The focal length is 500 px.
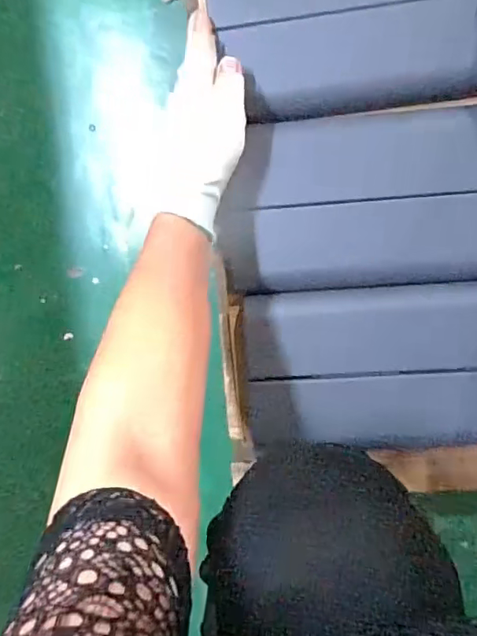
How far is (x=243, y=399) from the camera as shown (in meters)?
0.47

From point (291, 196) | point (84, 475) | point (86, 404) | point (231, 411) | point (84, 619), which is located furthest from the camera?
point (231, 411)

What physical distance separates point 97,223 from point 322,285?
1.116ft

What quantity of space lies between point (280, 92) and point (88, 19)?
1.030 feet

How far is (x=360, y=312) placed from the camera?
43.7cm

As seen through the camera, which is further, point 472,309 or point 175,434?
point 472,309

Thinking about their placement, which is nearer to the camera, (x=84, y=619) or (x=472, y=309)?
(x=84, y=619)

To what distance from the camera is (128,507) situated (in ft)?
0.87

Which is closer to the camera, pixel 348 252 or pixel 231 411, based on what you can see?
pixel 348 252

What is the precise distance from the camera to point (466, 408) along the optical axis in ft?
1.47

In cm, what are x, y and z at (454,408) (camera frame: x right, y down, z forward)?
(20.0, 8.3, 45.1)

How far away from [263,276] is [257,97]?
0.15 meters

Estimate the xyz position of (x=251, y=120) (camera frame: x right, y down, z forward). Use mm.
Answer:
(11, -164, 412)

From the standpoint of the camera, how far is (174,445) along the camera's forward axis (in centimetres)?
32.3

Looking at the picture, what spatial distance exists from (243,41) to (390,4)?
131 mm

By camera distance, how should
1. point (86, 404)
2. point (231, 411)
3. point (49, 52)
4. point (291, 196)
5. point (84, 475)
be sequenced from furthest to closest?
point (49, 52)
point (231, 411)
point (291, 196)
point (86, 404)
point (84, 475)

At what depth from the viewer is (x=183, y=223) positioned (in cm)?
36.7

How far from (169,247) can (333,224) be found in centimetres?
14.6

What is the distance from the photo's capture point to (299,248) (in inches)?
16.78

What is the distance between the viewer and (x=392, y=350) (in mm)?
443

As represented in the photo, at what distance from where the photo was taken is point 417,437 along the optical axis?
459 millimetres

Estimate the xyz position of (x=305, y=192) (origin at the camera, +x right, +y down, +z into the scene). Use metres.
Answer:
(0.058, -0.107, 0.418)

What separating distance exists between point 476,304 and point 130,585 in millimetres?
343
